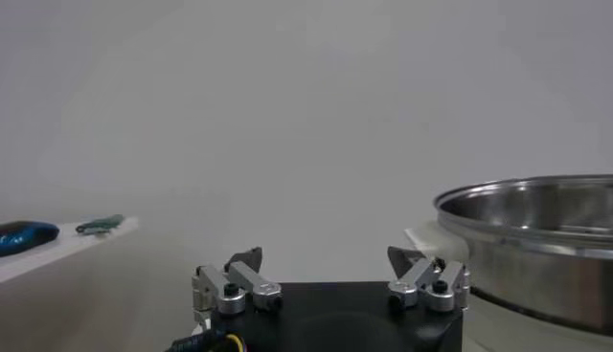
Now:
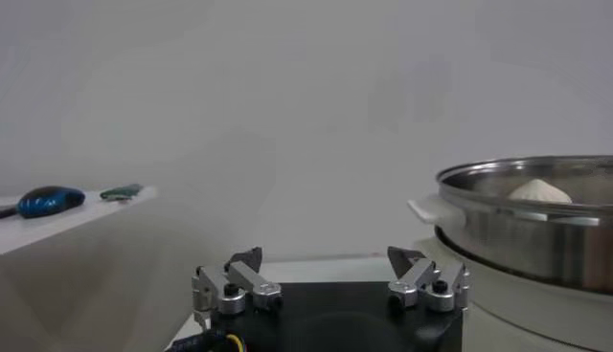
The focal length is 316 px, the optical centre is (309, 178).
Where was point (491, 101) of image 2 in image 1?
[487, 120]
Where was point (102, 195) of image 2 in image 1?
[78, 229]
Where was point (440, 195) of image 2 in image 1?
[438, 222]
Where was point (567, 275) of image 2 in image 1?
[589, 317]
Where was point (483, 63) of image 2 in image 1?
[476, 82]
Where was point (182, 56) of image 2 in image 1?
[168, 82]
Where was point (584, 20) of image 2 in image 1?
[575, 38]
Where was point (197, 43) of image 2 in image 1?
[184, 69]
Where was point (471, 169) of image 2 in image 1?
[471, 192]
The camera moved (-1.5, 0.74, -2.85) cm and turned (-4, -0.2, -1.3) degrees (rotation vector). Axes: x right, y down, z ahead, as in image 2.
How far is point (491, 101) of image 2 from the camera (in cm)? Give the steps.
Same point in image 1: (487, 120)
Lens distortion: small
Without the rotation = (487, 120) rotated by (4, 0.2, 1.3) degrees = (493, 101)
Parallax in x = 493 - 491 = 2 px, too small to triangulate
Estimated depth ~ 62.6 cm
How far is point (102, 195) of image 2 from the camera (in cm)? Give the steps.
Same point in image 1: (78, 229)
Lens distortion: small
Without the rotation = (78, 229) rotated by (4, 0.2, 1.3) degrees = (81, 201)
Parallax in x = 81 - 102 = -21 px
Pixels from centre = 81 - 309 = -228 px
Depth = (focal length * move right - pixels from centre * move ahead) / parallax = (316 * (-1.5) - (-228) * (-2.85)) / (-21) = (-474 - 649.8) / (-21) = -1123.8 / (-21) = 53.5 cm
